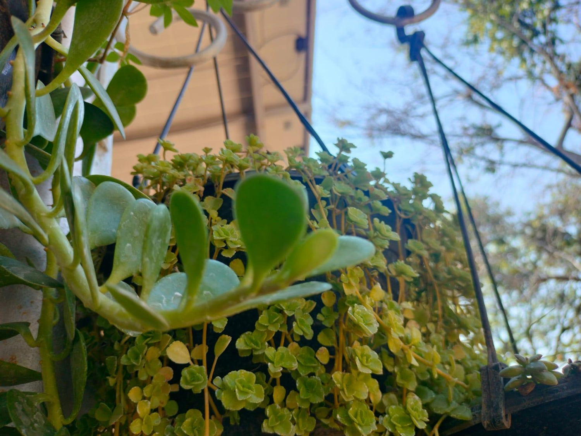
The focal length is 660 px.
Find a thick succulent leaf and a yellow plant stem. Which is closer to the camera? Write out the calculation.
Thick succulent leaf: pixel (189, 240), depth ≈ 21.7 cm
Yellow plant stem: pixel (409, 349), depth ≈ 35.0 cm
Depths: 21.7 < 35.0
Answer: thick succulent leaf
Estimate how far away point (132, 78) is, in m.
0.378
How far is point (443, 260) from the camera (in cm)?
43.9
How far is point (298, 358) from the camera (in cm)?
33.4
